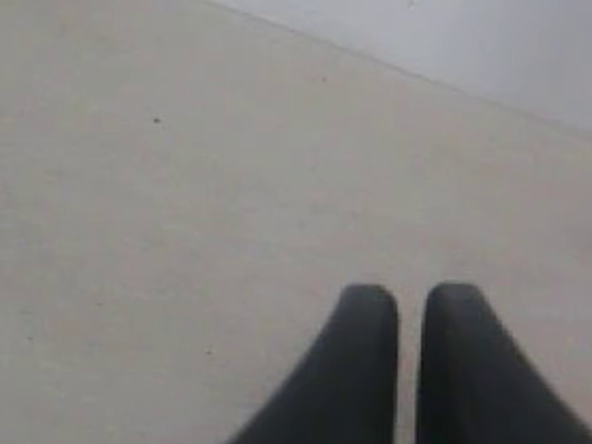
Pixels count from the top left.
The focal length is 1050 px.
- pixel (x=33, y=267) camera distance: 0.426 m
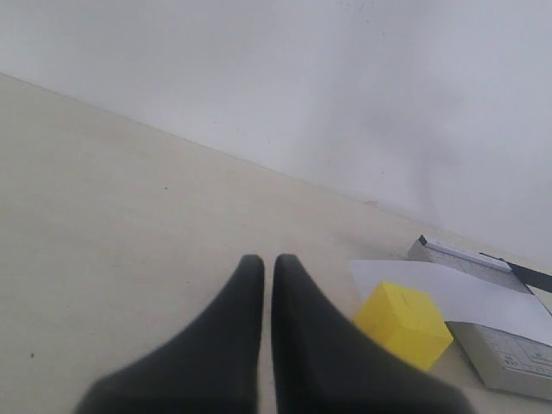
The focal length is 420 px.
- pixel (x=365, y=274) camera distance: 0.558 m
